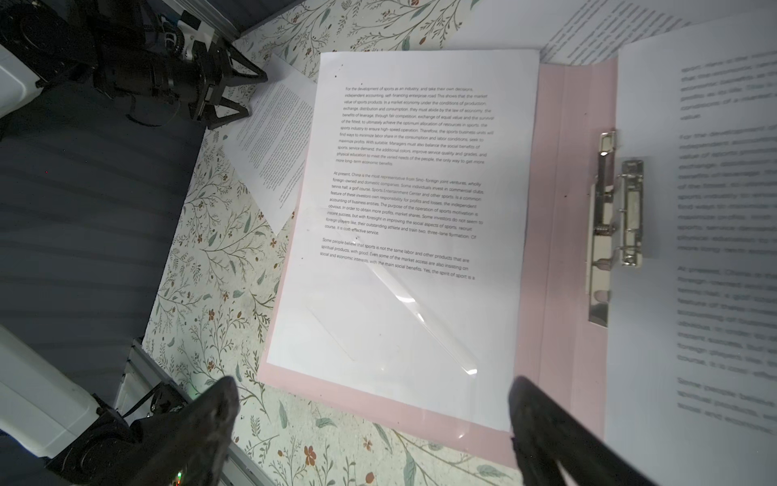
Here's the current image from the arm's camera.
Tapping the folder at (559, 252) on its left side as the camera sees it: will that move the folder at (559, 252) away from the files at (404, 295)?
A: no B: yes
-> B
Which gripper side, right or left, should face the slim metal clip at (605, 227) for a sideways push, as the camera sees it?
A: left B: right
-> B
If a marble started at the slim metal clip at (605, 227) and rolled straight toward the left edge of the photo, would it cross the photo's centre line?
A: yes B: no
-> A
If the image is turned a quarter turn clockwise, does the files at (404, 295) end up higher or lower than the folder at (559, 252)?
A: lower B: higher
-> B
